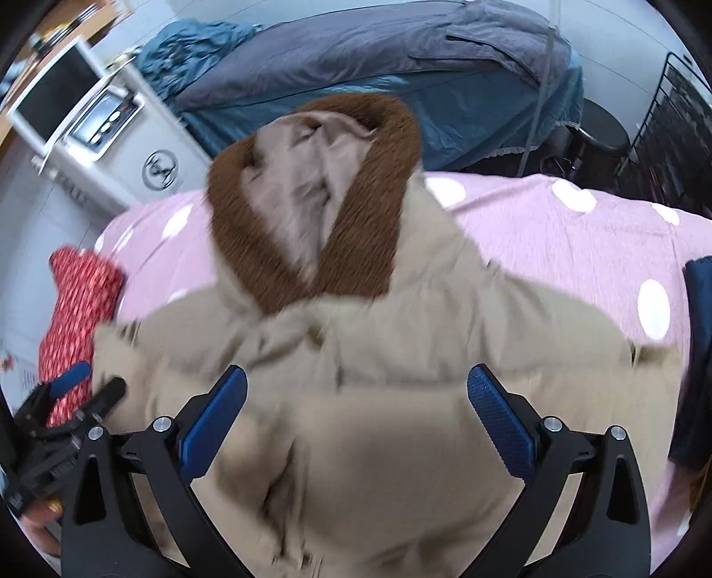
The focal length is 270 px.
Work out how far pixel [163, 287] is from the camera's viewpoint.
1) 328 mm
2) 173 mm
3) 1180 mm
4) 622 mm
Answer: 1
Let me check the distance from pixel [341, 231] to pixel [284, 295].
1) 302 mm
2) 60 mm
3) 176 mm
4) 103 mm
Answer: 2
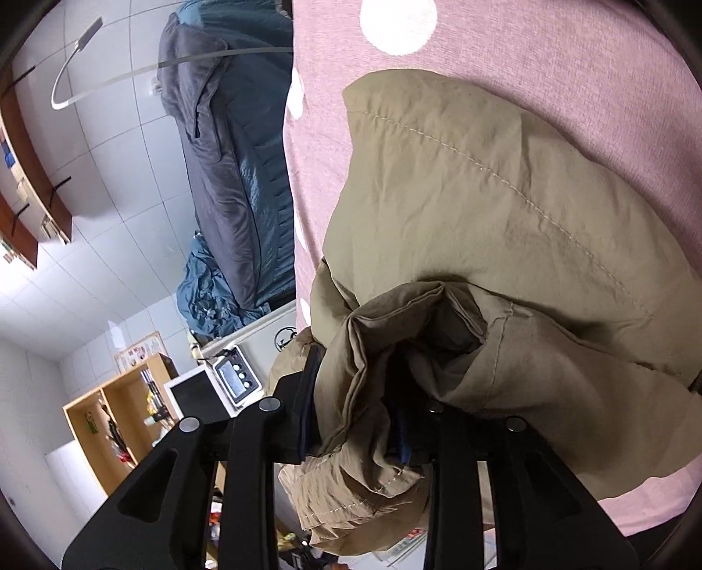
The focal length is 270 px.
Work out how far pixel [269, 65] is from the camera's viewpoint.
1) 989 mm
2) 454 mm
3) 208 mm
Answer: 2
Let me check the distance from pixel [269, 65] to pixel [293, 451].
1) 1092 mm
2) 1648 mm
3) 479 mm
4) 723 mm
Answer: 4
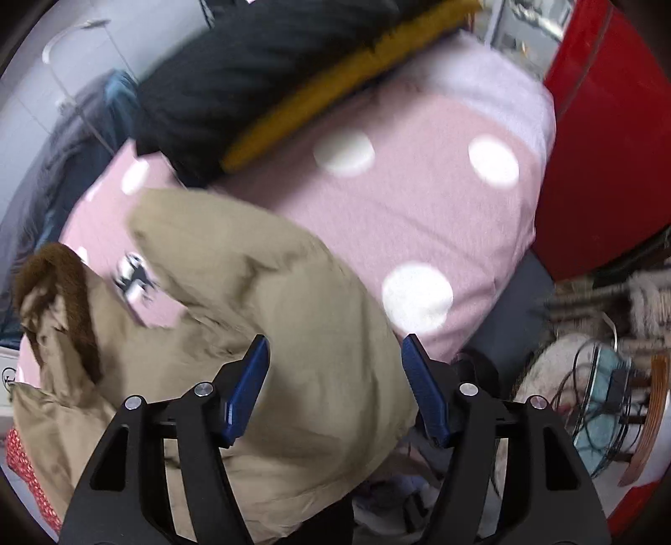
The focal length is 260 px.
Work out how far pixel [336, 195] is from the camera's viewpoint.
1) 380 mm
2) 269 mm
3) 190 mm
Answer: 2
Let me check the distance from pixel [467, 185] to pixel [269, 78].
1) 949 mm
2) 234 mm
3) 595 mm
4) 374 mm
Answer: 2
